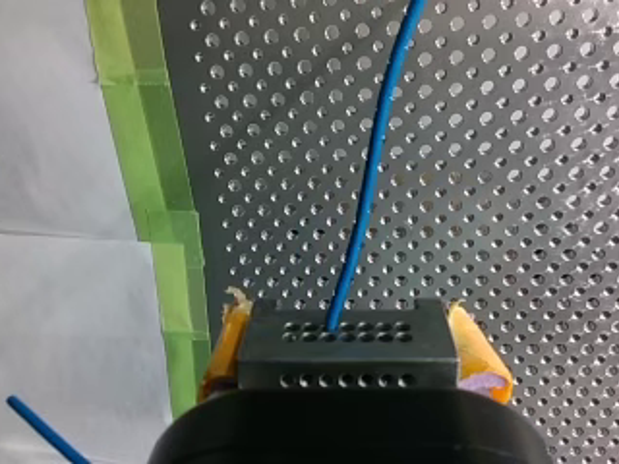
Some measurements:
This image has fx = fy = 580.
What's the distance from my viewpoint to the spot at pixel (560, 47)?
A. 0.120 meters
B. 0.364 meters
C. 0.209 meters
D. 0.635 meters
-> B
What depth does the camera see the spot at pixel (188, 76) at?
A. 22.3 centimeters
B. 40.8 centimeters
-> B
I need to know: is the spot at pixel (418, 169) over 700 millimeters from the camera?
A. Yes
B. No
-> B
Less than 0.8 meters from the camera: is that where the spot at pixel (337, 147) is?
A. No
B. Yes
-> B
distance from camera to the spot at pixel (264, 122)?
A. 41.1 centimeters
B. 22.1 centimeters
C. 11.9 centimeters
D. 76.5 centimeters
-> A
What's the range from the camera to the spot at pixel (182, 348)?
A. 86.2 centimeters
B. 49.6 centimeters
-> B
